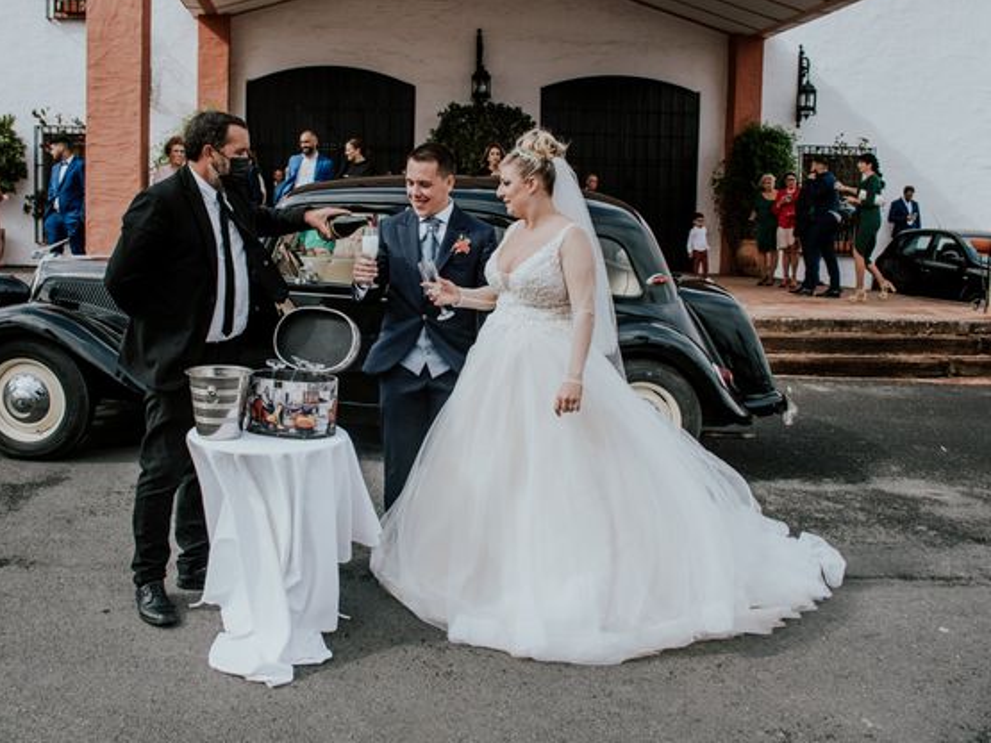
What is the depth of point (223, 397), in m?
3.820
